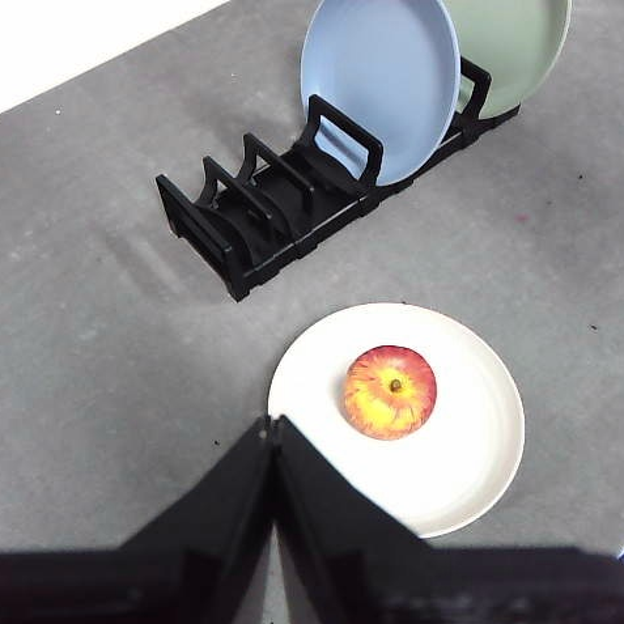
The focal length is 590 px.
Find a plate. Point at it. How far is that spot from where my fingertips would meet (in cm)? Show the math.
Where the fingertips would meet: pixel (272, 435), depth ≈ 13.3 cm
Plate: pixel (436, 478), depth ≈ 46.5 cm
Forward = object depth − fingertip depth = 46.5 − 13.3 = 33.2 cm
Right of the fingertips ≈ 12.8 cm
Down from the fingertips ≈ 10.0 cm
Distance = √(forward² + right² + down²) = √(33.2² + 12.8² + 10.0²) = 37.0 cm
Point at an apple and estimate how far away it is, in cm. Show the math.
Pixel: (389, 382)
Opposite edges: (344, 393), (436, 393)
Span in the image = 436 − 344 = 92 px
Real span ≈ 7.1 cm
Distance = focal length × real span ÷ span in the image = 590 × 7.1 ÷ 92 = 45.5 cm
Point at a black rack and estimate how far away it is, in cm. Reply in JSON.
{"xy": [250, 228], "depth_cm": 59.3}
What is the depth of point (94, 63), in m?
0.799
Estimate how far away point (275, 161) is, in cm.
56.9
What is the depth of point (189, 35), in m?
0.822
